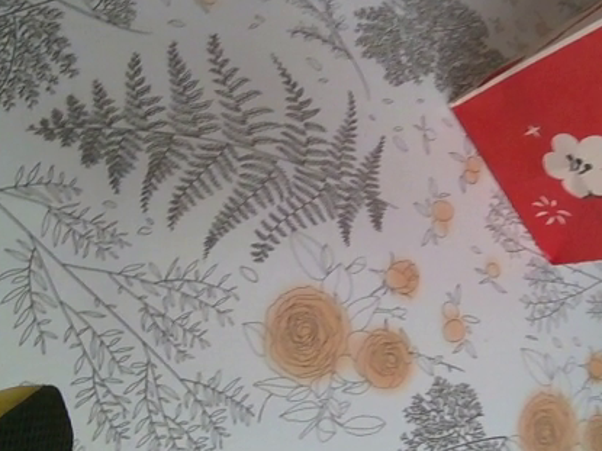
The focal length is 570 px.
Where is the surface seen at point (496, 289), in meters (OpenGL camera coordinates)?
(0.105, -0.034, -0.298)

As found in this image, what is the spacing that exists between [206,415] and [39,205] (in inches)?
4.05

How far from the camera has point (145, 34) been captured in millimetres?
246

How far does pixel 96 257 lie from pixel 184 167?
0.168 feet

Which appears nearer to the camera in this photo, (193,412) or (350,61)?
(193,412)

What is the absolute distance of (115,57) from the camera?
239mm

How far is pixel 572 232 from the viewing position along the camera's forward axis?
0.956ft

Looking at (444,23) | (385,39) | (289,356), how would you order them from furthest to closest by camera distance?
(444,23)
(385,39)
(289,356)

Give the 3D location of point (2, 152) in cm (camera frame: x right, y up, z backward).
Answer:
(-11.1, 2.7, -21.4)

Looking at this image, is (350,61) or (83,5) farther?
(350,61)

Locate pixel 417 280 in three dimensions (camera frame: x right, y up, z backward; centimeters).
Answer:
(5.7, -2.7, -27.8)

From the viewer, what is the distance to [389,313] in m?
0.27

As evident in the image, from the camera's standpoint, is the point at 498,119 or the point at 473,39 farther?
the point at 473,39

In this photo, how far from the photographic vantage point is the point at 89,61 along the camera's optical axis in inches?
9.21

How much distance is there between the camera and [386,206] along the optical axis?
0.28 metres

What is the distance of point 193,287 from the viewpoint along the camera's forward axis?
23.4 centimetres

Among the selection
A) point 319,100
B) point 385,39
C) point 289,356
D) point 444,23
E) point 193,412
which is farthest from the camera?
point 444,23

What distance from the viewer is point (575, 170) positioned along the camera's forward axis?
0.875 feet

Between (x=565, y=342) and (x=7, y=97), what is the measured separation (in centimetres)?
29.8

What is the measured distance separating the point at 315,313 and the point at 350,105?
0.11 meters

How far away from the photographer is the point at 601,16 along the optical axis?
0.734ft

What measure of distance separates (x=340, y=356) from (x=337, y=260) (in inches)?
1.69

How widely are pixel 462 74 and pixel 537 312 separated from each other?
0.462 feet
